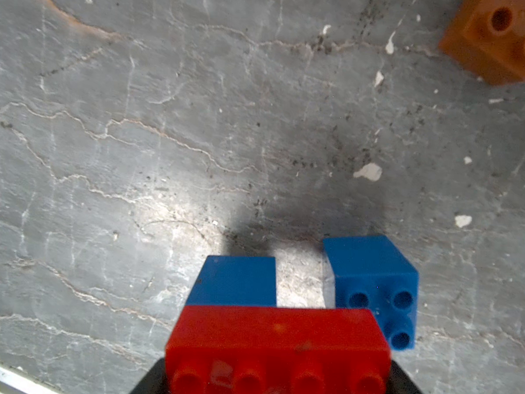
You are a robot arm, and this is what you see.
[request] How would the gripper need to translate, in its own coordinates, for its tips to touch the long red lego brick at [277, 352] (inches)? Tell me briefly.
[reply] 0.0 inches to the left, 0.7 inches up and 0.3 inches back in the gripper frame.
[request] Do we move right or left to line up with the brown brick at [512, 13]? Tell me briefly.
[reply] Right!
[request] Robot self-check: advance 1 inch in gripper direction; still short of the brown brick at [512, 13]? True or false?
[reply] true
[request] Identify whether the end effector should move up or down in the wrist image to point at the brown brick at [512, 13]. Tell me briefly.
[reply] Up.
